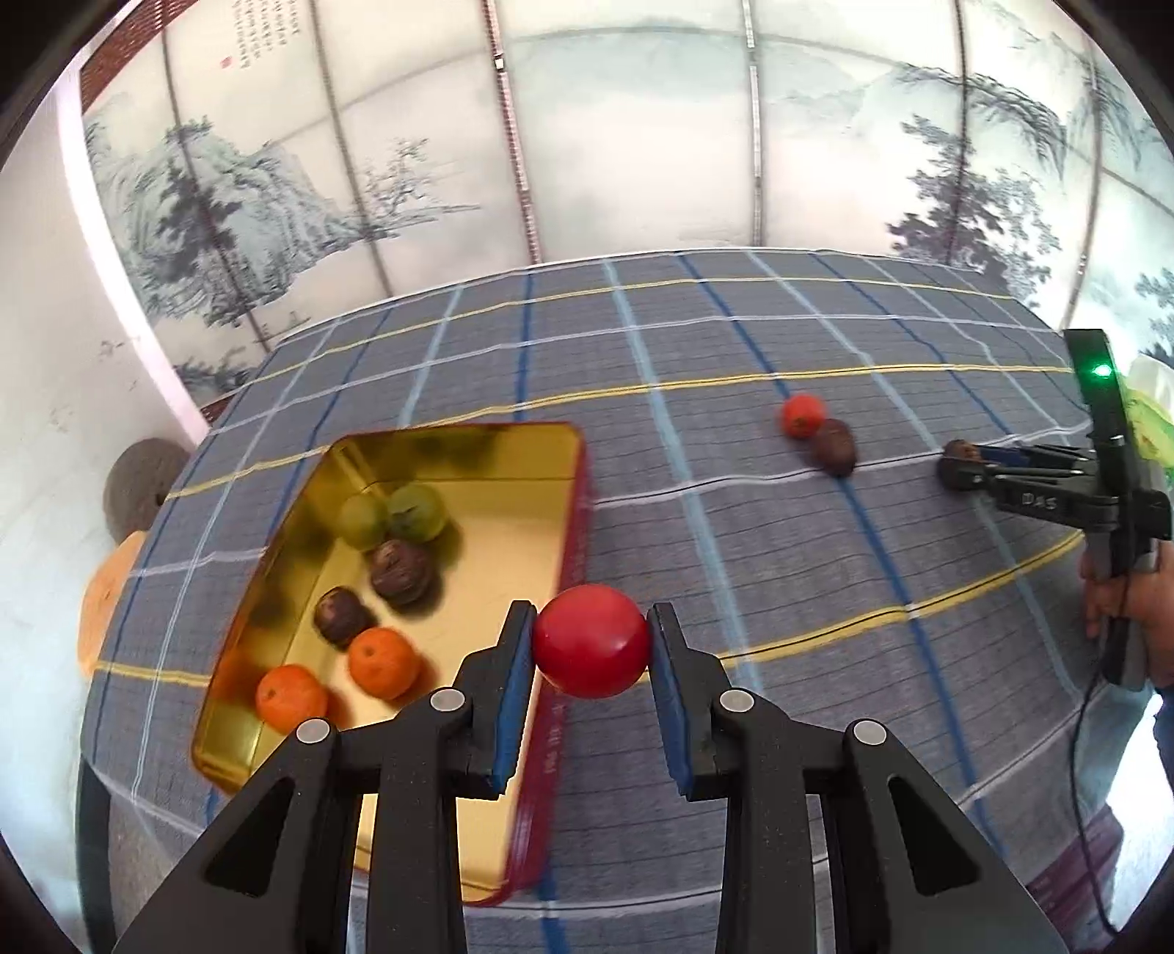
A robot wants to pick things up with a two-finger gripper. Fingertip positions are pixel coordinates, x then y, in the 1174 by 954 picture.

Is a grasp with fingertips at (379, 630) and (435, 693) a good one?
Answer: Yes

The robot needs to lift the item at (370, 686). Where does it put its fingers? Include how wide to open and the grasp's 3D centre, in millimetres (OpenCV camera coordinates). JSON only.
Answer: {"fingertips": [[362, 715], [425, 628]], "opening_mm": 59, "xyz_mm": [-100, 89, 203]}

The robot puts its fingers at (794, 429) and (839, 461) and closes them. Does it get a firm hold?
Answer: No

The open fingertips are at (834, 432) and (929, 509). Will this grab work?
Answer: No

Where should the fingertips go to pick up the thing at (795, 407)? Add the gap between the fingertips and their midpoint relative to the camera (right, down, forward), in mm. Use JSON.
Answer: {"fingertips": [[769, 412], [867, 481]], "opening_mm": 88, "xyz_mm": [153, -36, 274]}

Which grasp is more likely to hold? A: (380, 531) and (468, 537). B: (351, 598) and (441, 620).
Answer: A

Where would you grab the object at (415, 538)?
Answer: [[378, 538], [466, 541]]

